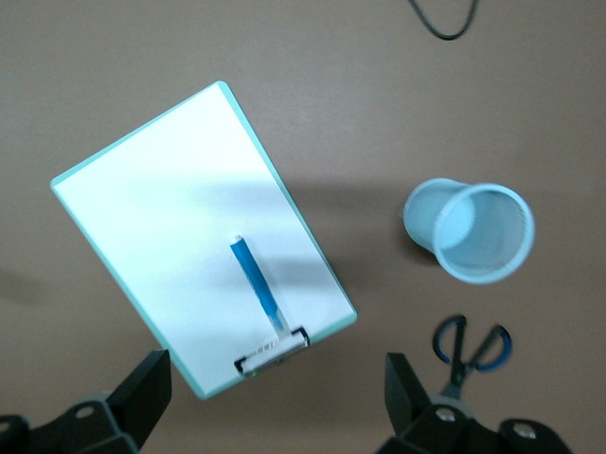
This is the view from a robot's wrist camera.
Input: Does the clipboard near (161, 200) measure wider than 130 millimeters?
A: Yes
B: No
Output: A
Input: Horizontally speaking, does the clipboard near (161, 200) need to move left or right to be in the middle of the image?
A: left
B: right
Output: B
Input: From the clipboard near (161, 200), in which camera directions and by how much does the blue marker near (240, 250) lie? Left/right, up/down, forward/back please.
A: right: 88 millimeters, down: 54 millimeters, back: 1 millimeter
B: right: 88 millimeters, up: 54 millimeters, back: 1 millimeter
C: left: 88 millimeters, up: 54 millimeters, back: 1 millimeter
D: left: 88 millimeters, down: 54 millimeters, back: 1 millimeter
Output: A
